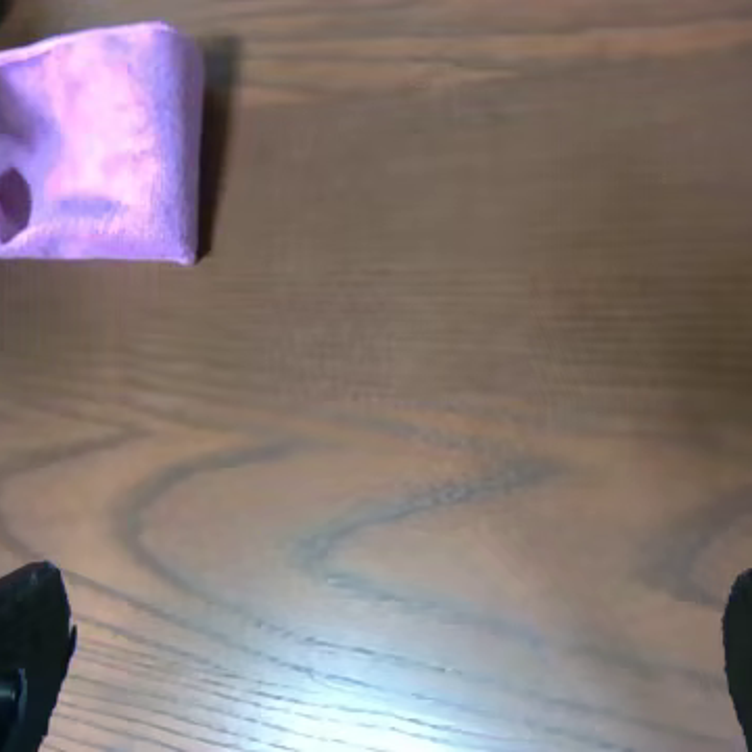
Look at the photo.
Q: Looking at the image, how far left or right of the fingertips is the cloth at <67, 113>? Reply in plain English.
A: 16.9 cm left, approximately.
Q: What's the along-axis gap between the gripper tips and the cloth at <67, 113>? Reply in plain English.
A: Looks like 30.2 cm.
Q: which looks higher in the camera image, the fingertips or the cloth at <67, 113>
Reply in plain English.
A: The cloth at <67, 113> is higher in the camera image.
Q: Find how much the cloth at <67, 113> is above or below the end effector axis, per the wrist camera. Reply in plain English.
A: Looks like 4.9 cm up.
